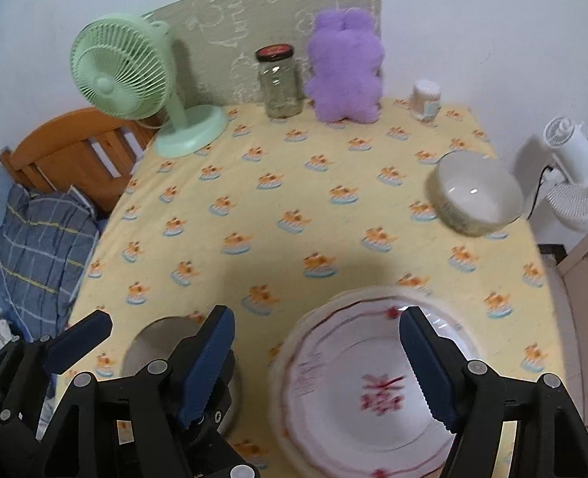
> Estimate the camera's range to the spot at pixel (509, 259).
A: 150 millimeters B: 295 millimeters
B
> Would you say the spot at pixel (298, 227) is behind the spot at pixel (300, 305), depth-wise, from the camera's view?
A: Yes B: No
A
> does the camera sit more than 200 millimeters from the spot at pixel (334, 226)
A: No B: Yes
B
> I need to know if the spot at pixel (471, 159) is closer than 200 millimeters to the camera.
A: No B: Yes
A
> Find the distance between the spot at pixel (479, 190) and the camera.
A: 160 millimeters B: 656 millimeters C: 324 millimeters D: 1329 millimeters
C
